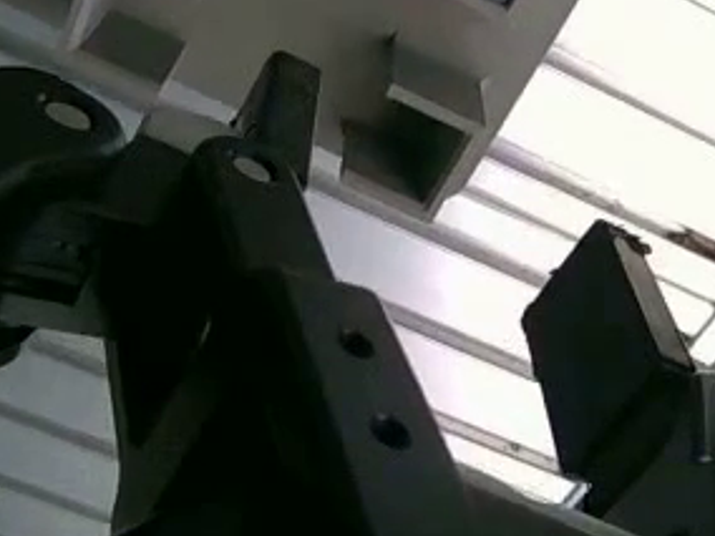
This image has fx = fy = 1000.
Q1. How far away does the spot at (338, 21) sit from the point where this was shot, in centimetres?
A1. 32.3 cm.

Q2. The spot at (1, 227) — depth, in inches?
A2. 3.7 in.

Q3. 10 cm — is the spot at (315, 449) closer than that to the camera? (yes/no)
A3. Yes.

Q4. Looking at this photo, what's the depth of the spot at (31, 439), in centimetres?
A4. 43.0 cm.

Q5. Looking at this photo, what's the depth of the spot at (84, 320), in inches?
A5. 4.1 in.

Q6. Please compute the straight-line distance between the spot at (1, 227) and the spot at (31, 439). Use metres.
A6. 0.360 m.

